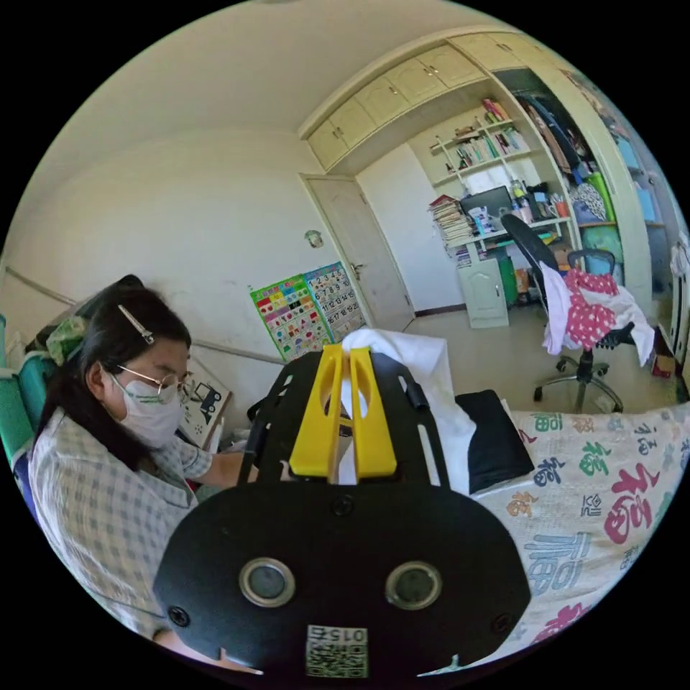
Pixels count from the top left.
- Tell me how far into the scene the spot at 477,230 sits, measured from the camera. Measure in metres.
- 1.24m
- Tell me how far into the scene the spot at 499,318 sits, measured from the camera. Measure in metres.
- 1.38m
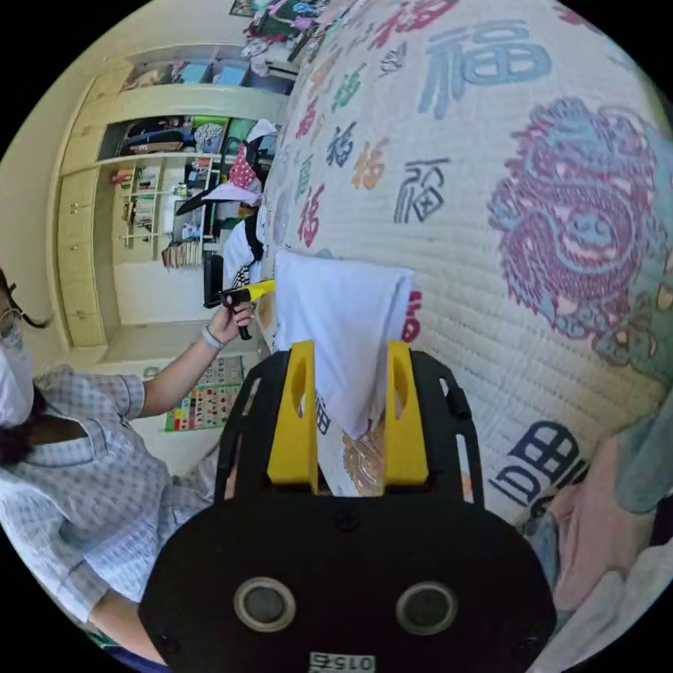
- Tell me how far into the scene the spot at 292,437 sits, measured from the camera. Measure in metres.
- 0.07m
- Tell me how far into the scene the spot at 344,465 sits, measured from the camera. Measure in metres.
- 0.25m
